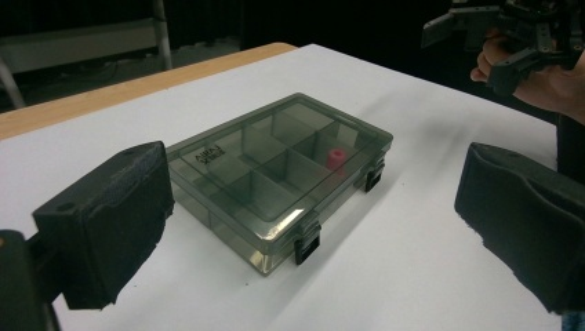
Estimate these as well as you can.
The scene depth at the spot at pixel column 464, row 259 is 25.4 centimeters.
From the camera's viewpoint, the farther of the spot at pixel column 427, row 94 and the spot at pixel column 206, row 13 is the spot at pixel column 206, row 13.
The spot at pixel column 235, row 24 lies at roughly 225.6 centimeters from the camera.
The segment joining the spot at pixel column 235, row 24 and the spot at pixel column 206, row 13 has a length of 28.8 centimeters.
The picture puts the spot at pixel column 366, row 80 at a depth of 57.4 centimeters.
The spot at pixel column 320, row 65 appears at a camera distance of 60.6 centimeters.
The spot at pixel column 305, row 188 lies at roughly 28.7 centimeters from the camera.
